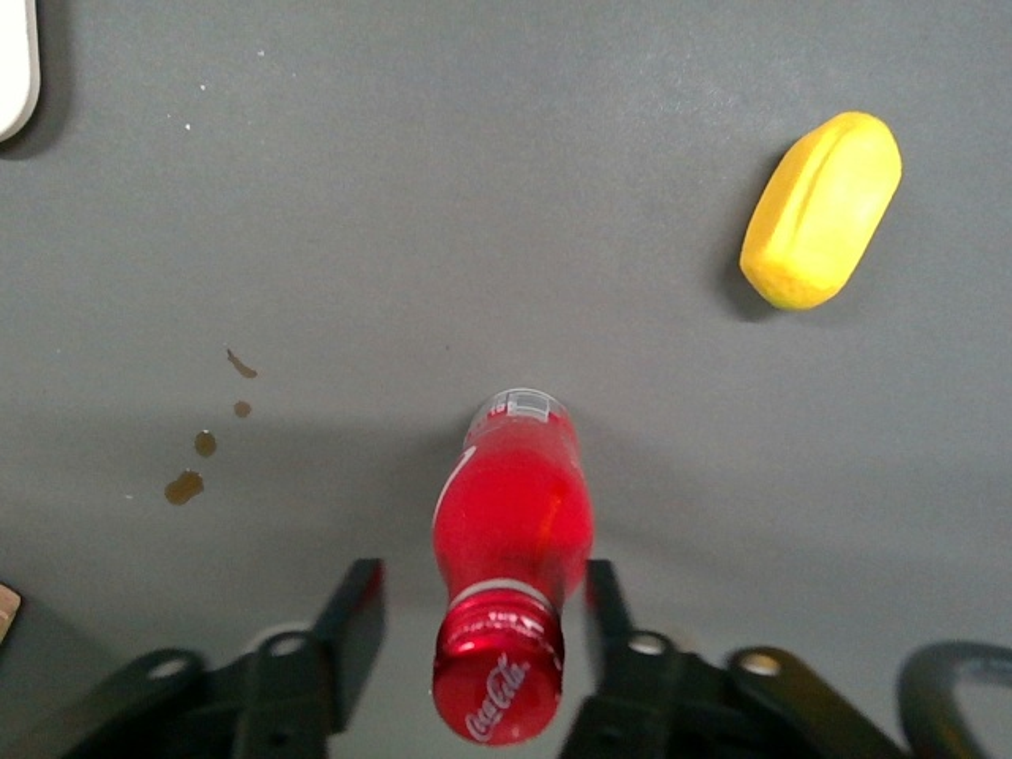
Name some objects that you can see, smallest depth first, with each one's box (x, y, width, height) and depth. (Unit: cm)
1. yellow plastic corn: [740, 112, 161, 198], 23.9 cm
2. brown liquid spill: [194, 430, 23, 27], 30.9 cm
3. brown liquid spill: [164, 470, 40, 36], 31.4 cm
4. light brown object: [0, 585, 21, 57], 31.7 cm

